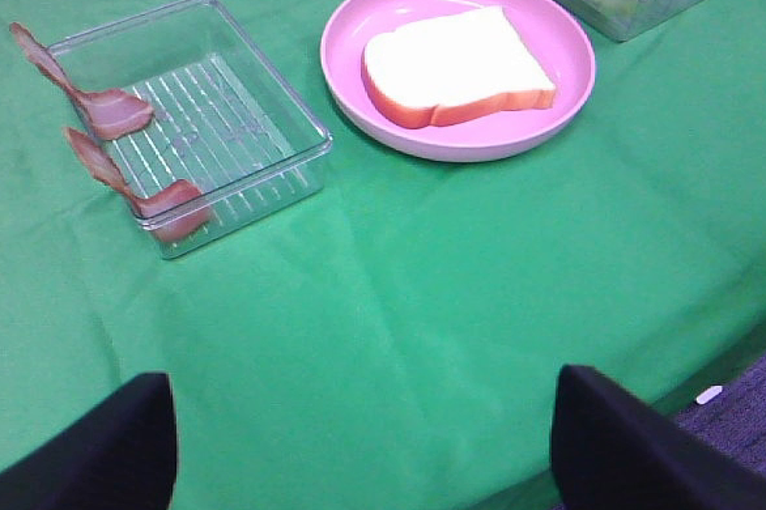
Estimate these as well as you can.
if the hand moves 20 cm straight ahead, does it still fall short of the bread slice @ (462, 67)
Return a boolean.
True

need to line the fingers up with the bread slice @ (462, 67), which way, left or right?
Right

